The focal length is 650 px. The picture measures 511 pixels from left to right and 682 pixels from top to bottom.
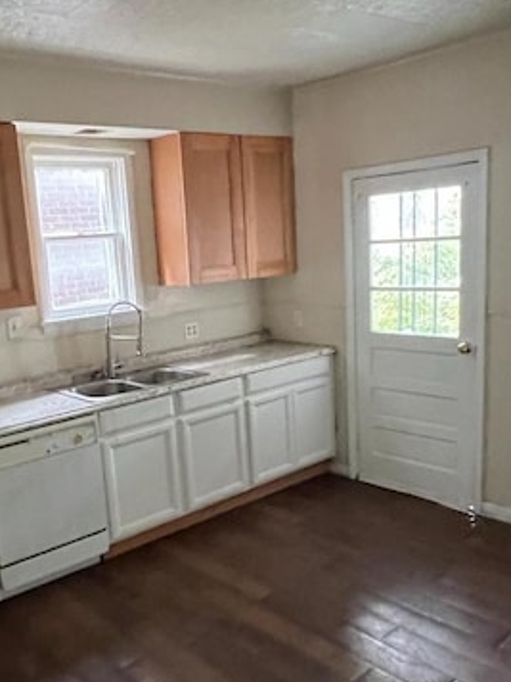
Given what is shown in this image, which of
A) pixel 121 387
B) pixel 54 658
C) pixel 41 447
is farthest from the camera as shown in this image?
pixel 121 387

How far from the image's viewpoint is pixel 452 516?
153 inches

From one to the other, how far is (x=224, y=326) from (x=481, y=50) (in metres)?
2.18

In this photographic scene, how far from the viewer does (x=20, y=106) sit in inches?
125

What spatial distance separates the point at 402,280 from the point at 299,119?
4.22ft

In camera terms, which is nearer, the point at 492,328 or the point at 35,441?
the point at 35,441

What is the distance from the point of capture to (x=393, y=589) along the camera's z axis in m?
3.08

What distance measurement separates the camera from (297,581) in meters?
3.15

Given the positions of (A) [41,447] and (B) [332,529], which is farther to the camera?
(B) [332,529]

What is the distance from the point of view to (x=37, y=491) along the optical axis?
2992 millimetres

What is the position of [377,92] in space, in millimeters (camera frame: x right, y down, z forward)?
(673, -1431, 4040)

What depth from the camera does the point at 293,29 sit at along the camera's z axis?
3127 millimetres

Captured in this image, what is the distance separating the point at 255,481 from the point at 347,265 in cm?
150

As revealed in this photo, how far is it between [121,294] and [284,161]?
1423 millimetres

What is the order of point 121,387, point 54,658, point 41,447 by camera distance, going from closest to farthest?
point 54,658 < point 41,447 < point 121,387

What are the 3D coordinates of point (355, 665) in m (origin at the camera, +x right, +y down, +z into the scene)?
(0.36, 1.25, 2.52)

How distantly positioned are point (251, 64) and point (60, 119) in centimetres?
110

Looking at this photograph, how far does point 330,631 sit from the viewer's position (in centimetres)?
274

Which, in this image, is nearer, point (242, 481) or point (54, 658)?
point (54, 658)

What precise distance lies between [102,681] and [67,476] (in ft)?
3.33

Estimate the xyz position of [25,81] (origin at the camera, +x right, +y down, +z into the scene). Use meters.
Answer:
(-1.16, -1.28, 3.19)

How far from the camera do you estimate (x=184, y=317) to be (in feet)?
14.3

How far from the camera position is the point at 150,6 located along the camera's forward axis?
2.62m
